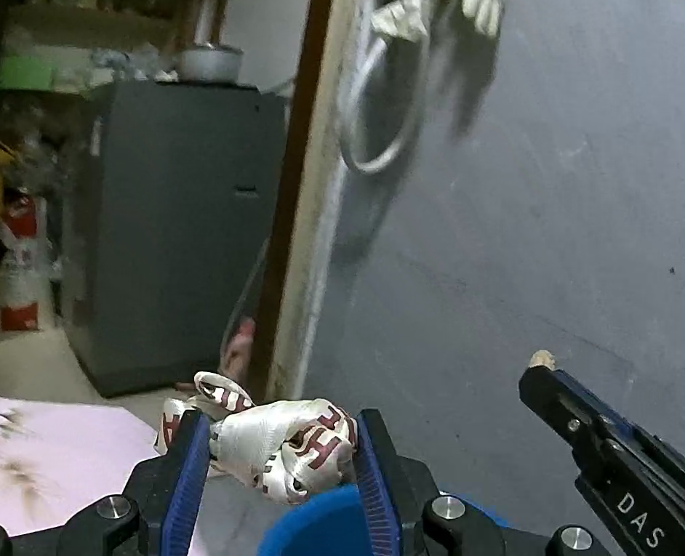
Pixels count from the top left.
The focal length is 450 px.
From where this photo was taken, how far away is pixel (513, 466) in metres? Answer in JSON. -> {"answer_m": 0.666}
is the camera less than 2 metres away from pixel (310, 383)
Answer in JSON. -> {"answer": true}
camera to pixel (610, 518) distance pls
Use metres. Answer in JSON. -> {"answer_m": 0.093}
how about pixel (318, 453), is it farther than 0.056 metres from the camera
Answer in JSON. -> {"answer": true}
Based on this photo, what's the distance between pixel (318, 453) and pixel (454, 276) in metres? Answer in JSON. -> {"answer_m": 0.707}
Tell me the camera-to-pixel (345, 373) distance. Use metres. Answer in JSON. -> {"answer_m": 0.993}
